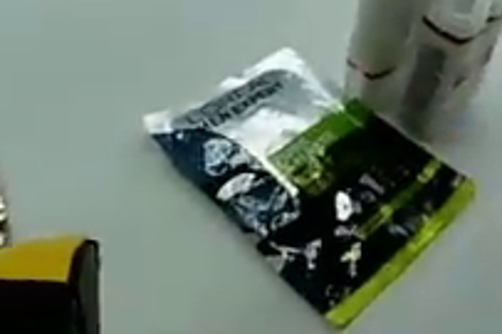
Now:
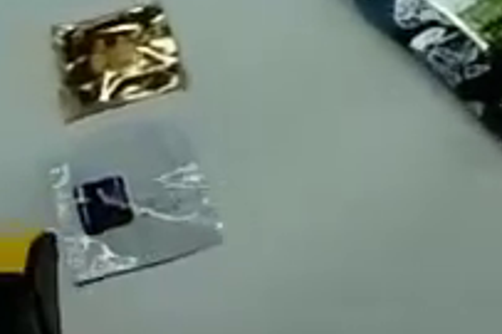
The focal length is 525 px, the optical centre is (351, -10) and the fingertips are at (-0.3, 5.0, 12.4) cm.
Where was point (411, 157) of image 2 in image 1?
[209, 317]
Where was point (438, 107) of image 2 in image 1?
[241, 261]
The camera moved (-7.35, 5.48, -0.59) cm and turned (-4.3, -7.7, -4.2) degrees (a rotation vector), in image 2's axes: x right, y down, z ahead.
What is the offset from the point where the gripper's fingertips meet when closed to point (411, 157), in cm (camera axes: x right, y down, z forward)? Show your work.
In image 1: (209, 317)
Lens distortion: too large to triangulate
Depth by eye ≈ 22.5 cm
Right of the camera ≈ 2.7 cm
Down from the camera ≈ 7.5 cm
From the fingertips = (right, down, depth) − fingertips = (2.7, 7.5, 22.5) − (-0.3, 5.0, 12.4) = (3.0, 2.5, 10.1) cm
Between the fingers? no
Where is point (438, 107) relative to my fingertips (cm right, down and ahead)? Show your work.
In image 1: (241, 261)
Lens distortion: too large to triangulate
Depth by eye ≈ 24.9 cm
Right of the camera ≈ 4.3 cm
Down from the camera ≈ 5.7 cm
From the fingertips = (right, down, depth) − fingertips = (4.3, 5.7, 24.9) − (-0.3, 5.0, 12.4) = (4.6, 0.7, 12.5) cm
Between the fingers? no
